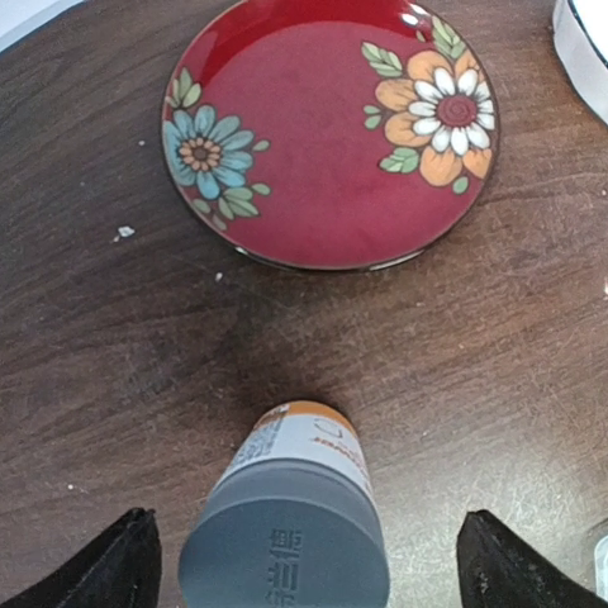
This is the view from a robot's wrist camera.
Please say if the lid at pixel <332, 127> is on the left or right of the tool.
right
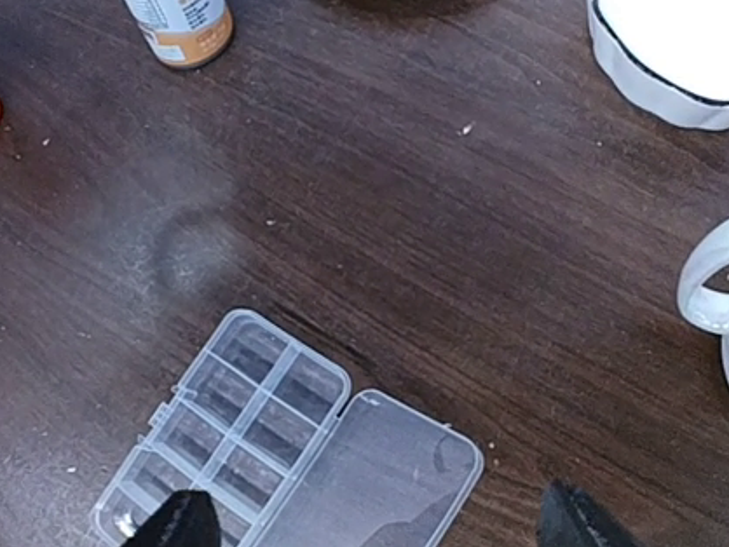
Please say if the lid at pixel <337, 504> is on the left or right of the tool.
left
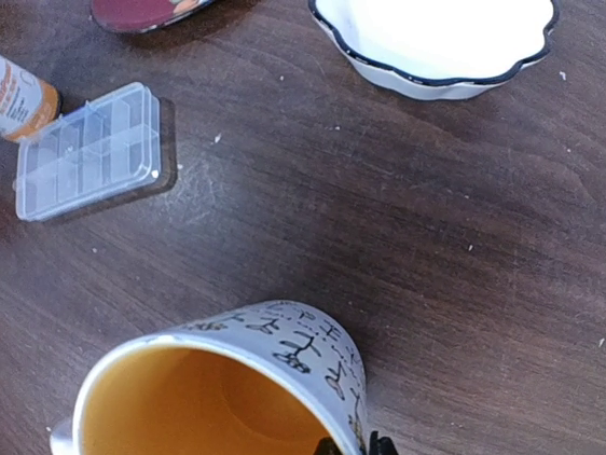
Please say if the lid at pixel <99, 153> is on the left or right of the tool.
left
